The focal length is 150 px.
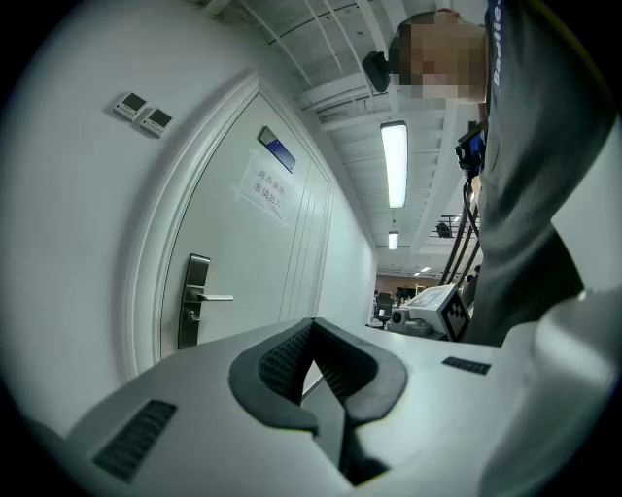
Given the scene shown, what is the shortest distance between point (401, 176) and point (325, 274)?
1.213 m

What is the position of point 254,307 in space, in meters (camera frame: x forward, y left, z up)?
(0.630, 0.268, -0.278)

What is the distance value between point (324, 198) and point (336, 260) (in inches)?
25.65

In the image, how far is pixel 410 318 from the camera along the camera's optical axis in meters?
0.171

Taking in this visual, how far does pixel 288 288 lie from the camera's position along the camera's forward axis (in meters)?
0.841

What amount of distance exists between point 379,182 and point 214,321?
221.7cm

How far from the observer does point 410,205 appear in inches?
83.98

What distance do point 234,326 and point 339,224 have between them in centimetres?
132.8

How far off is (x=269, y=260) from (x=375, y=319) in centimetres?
422.1

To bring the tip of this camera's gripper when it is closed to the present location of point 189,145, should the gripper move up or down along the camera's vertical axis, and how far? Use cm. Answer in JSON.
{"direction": "up", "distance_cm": 37.9}

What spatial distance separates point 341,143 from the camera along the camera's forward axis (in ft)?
4.412

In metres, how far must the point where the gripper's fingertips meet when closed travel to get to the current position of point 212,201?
0.542

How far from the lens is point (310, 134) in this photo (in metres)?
0.979

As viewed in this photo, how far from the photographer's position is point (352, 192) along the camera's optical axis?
1.965 meters

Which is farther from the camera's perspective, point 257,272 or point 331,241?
point 331,241

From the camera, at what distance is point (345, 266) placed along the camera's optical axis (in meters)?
1.769

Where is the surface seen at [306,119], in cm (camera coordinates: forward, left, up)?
(91.6, 3.9, 98.3)

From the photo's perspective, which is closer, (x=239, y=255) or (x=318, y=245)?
(x=239, y=255)

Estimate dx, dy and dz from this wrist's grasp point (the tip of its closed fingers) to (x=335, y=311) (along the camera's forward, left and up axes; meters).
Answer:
(1.447, -0.261, -0.661)

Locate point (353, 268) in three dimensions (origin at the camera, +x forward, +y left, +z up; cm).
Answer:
(207.5, -60.3, -30.3)

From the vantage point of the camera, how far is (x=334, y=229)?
56.63 inches

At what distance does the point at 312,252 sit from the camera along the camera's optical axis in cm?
106.5

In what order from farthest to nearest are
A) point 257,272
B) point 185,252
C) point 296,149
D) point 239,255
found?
point 296,149 > point 257,272 > point 239,255 > point 185,252

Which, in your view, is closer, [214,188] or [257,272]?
[214,188]

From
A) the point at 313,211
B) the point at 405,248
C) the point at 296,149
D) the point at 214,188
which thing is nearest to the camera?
the point at 214,188

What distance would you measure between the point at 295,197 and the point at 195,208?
0.571 metres

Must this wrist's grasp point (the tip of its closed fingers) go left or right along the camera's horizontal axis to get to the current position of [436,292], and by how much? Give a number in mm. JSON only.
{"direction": "right", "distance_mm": 184}
